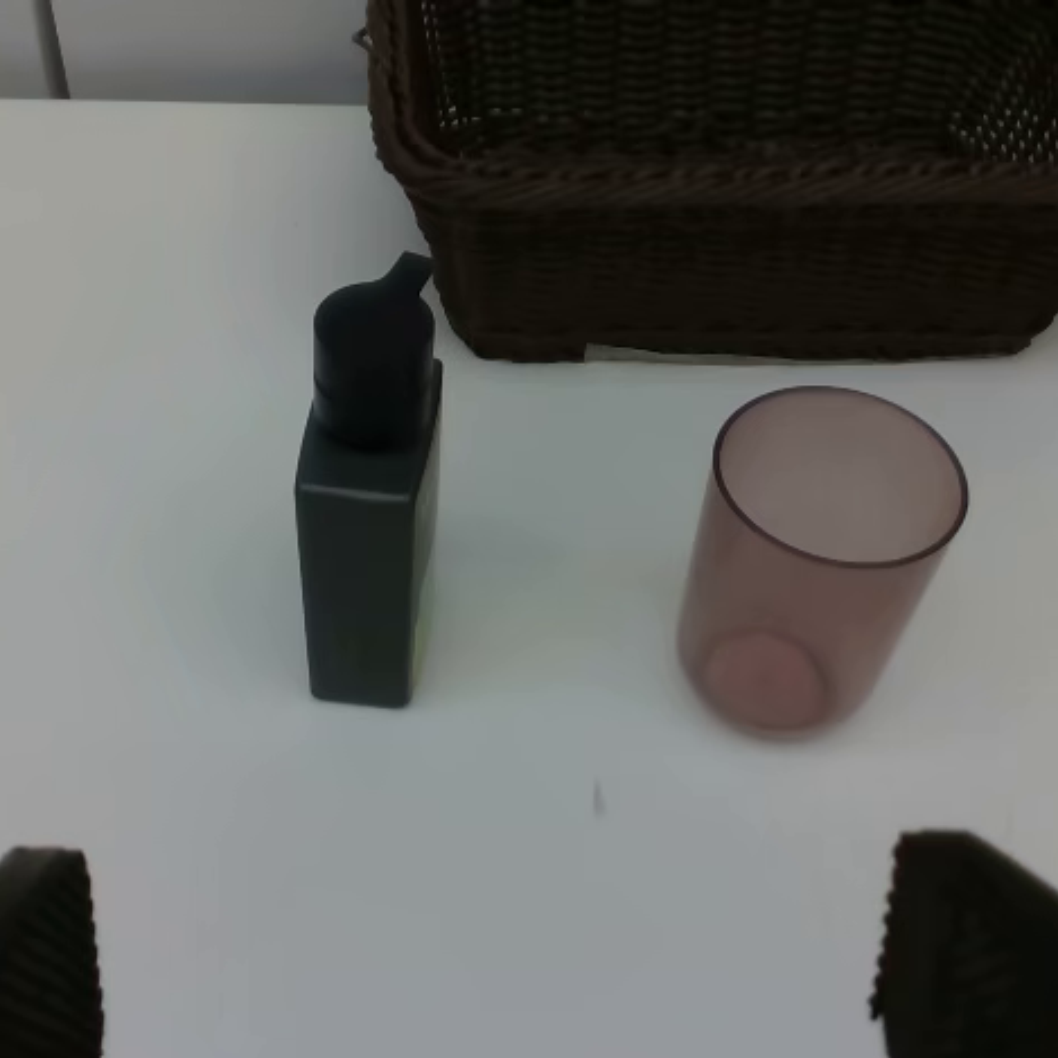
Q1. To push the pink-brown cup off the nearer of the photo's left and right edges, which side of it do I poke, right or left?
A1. Left

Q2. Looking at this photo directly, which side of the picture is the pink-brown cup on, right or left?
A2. Right

